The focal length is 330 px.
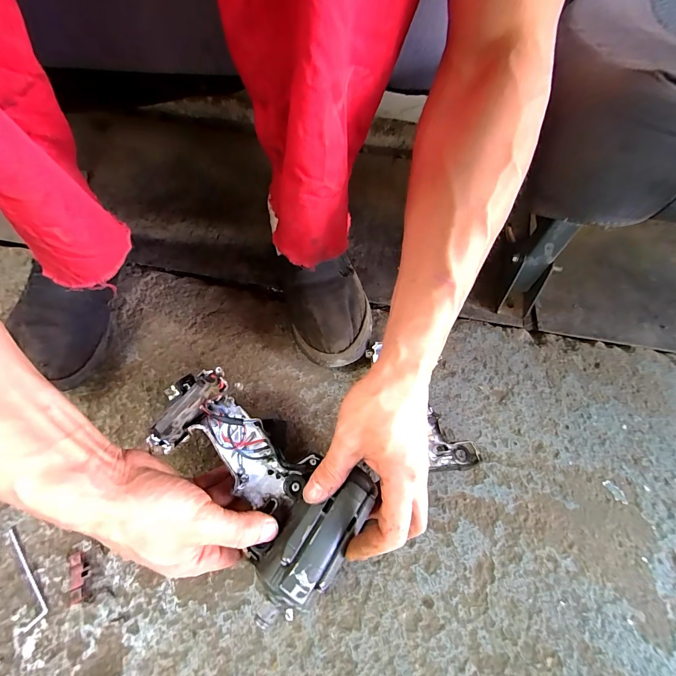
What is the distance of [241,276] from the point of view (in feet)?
1.63

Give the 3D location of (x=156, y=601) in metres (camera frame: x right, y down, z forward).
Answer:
(-0.162, 0.235, 0.293)

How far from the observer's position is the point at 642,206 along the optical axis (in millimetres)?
277

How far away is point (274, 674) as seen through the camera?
273 millimetres

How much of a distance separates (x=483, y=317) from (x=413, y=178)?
0.28m

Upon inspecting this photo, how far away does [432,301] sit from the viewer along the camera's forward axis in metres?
0.25

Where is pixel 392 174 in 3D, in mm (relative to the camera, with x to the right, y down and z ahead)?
(103, -312, 626)

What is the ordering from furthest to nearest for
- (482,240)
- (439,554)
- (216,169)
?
(216,169)
(439,554)
(482,240)

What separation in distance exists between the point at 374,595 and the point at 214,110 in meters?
0.83

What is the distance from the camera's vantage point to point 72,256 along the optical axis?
11.60 inches

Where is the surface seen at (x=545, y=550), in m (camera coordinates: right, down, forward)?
(0.208, 0.212, 0.328)

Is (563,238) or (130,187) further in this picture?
(130,187)

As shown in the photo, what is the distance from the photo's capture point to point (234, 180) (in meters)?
0.59

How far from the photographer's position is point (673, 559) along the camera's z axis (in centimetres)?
33.3

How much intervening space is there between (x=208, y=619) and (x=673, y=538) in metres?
0.47

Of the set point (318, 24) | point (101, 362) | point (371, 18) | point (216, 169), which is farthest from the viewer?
point (216, 169)

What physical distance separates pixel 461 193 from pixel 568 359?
33.3 centimetres

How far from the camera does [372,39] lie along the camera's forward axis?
8.51 inches

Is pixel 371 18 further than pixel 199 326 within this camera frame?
No

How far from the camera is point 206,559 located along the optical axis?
0.26 m

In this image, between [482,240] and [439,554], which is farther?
[439,554]

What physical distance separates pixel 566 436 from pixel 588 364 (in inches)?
4.69

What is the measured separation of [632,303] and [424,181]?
473 millimetres
